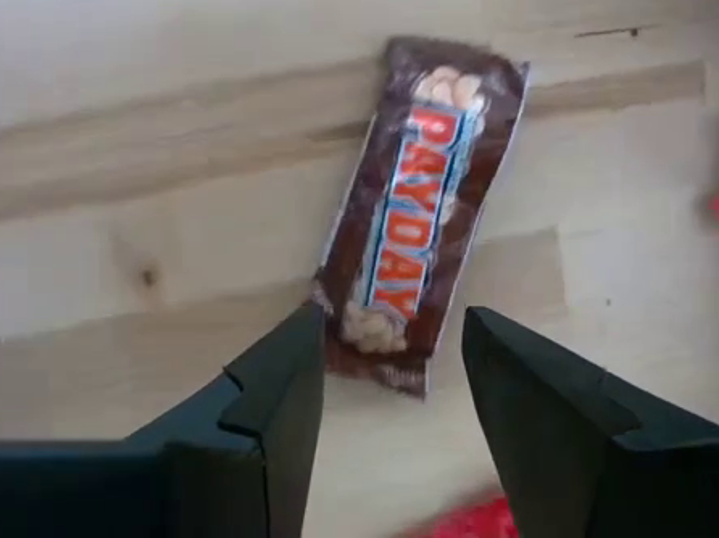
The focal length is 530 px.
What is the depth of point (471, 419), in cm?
16.9
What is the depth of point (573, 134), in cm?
16.1
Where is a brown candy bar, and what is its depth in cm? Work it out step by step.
Pixel: (450, 105)
Edge pixels: (362, 376), (464, 45)
Apparent size = sqrt((464 - 362)**2 + (376 - 45)**2) = 346 px
Real size ~ 9.5 cm
Distance = focal length * real size / apparent size = 530 * 9.5 / 346 = 14.6 cm
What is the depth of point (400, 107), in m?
0.138
